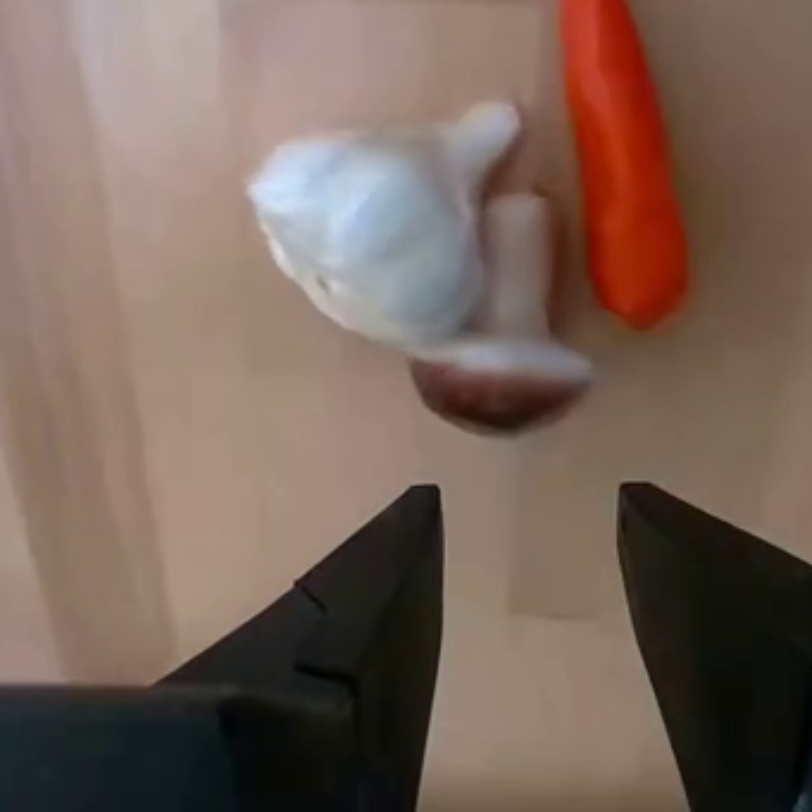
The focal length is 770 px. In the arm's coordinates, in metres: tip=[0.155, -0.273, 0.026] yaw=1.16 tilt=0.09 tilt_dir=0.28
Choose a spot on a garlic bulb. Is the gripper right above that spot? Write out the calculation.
Garlic bulb: pixel (365, 194)
Spot straight below the gripper: (501, 430)
Offset right in the image ≈ -0.021 m
Offset up in the image ≈ 0.045 m
Image right, in the arm's axes = (cos(yaw), sin(yaw)) = (cos(1.16), sin(1.16)) = (0.399, 0.917)
Image up, in the arm's axes = (-sin(yaw), cos(yaw)) = (-0.917, 0.399)
Move = offset right × image right + offset up × image up = -0.021 × (0.399, 0.917) + 0.045 × (-0.917, 0.399) = (-0.050, -0.001) m
New position = tip + move = (0.155, -0.273) + (-0.050, -0.001) = (0.105, -0.274) m
Length of the move = √((-0.050)² + (-0.001)²) = 0.050 m
Lined up (within 0.02 m)? 0.050 ≥ 0.02, so no
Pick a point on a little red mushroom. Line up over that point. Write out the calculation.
Little red mushroom: pixel (503, 379)
Spot straight below the gripper: (501, 430)
Offset right in the image ≈ -0.004 m
Offset up in the image ≈ 0.021 m
Image right, in the arm's axes = (cos(yaw), sin(yaw)) = (cos(1.16), sin(1.16)) = (0.399, 0.917)
Image up, in the arm's axes = (-sin(yaw), cos(yaw)) = (-0.917, 0.399)
Move = offset right × image right + offset up × image up = -0.004 × (0.399, 0.917) + 0.021 × (-0.917, 0.399) = (-0.021, 0.005) m
New position = tip + move = (0.155, -0.273) + (-0.021, 0.005) = (0.134, -0.268) m
Length of the move = √((-0.021)² + 0.005²) = 0.022 m
Lined up before the move (within 0.02 m)? 0.022 ≥ 0.02, so no
